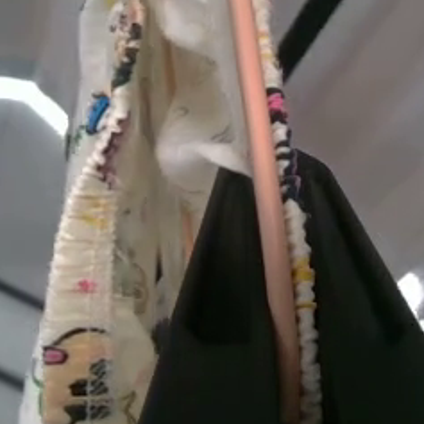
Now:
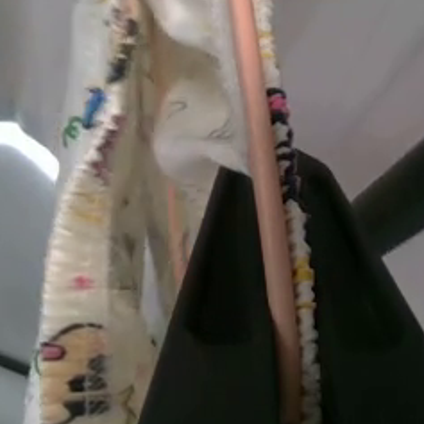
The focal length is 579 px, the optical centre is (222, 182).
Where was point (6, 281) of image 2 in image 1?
[11, 221]
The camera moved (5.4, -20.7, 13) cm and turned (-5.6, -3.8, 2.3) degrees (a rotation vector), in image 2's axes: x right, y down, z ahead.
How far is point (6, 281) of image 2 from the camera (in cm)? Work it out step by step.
In image 1: (11, 221)
Lens distortion: small
Corrected for the turn = (11, 221) rotated by (5.6, 3.8, -2.3) degrees = (55, 172)
Parallax in y = 172 - 281 = -109 px
Pixels from centre = 172 - 182 = -10 px
Depth = (focal length * move down - pixels from centre * move ahead) / parallax = (579 * (-20.7) - (-10) * 13) / (-109) = (-11985.3 - (-130)) / (-109) = -11855.3 / (-109) = 108.8 cm
